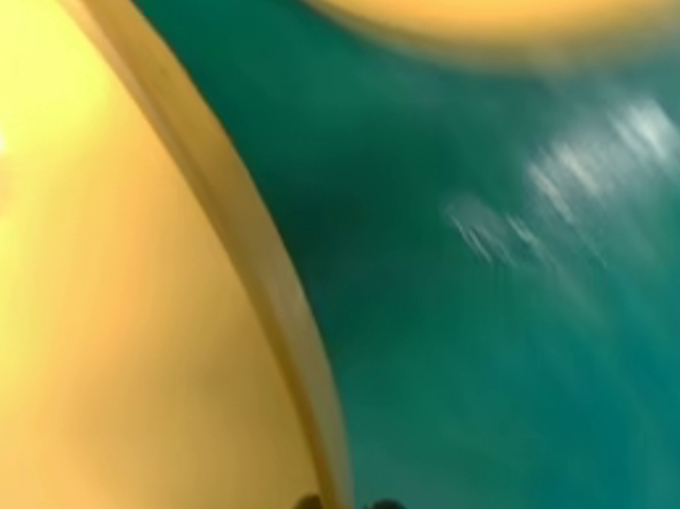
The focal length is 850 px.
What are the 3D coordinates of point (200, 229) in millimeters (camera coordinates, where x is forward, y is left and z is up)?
(92, 15, 3)

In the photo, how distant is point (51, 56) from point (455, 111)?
145 mm

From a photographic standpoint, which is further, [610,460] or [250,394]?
[610,460]

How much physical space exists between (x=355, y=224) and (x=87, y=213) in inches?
5.39

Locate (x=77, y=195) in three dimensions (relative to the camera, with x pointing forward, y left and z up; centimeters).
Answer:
(9.3, 2.9, 0.6)

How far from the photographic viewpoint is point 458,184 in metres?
0.22

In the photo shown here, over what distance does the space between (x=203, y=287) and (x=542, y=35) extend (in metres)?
0.15

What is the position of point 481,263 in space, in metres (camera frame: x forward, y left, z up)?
(0.222, -0.037, -0.002)

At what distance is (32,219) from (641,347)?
169 mm

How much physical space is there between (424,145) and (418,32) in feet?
0.10

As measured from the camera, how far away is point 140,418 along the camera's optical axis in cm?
9.9

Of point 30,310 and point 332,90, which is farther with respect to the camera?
point 332,90

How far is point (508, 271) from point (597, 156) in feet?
0.12

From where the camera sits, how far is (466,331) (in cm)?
22.4

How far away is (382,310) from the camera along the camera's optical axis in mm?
227

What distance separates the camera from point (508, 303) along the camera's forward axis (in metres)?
0.22

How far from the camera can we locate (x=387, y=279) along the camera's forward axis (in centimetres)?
22.6

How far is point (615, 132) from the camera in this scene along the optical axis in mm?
215

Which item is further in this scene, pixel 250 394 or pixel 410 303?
pixel 410 303

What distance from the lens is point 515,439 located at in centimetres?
22.5

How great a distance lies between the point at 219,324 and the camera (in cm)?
9.4
